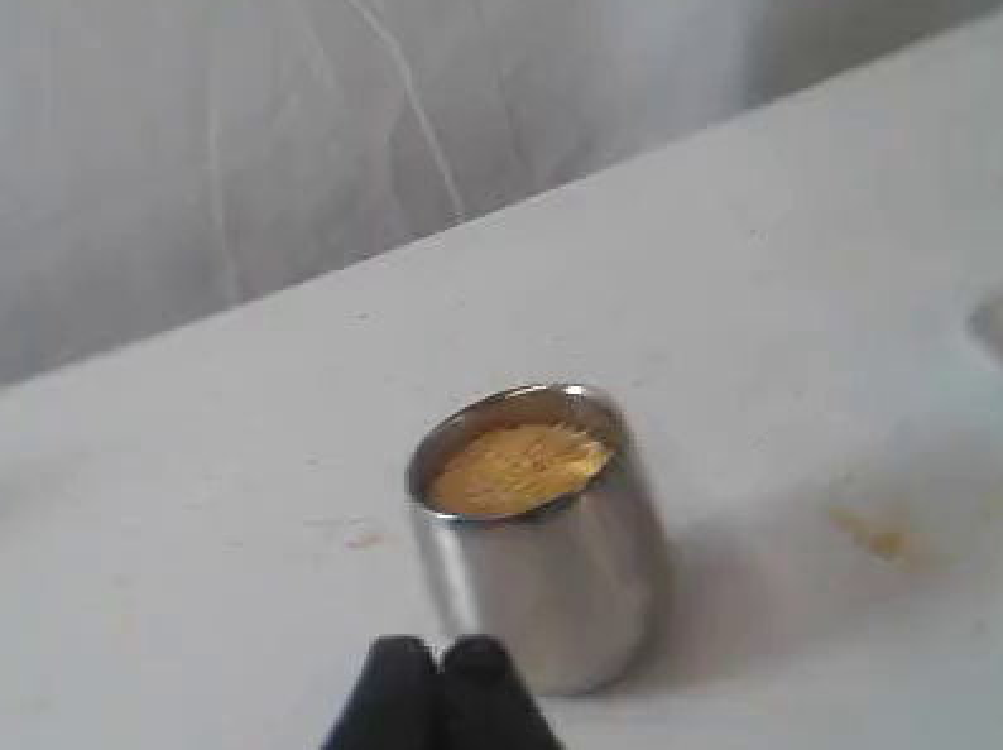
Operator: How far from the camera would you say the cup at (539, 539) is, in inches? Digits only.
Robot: 13.0
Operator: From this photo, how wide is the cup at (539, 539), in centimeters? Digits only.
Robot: 6.7
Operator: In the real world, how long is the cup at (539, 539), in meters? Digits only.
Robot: 0.096
